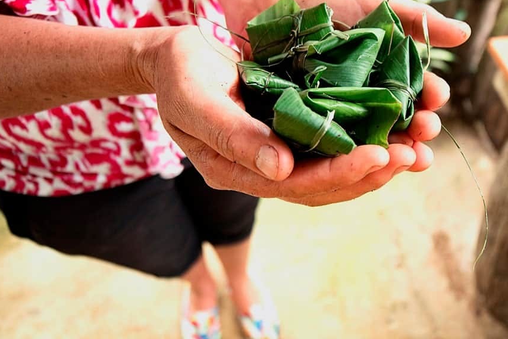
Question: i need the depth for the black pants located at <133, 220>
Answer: 84.1 centimeters.

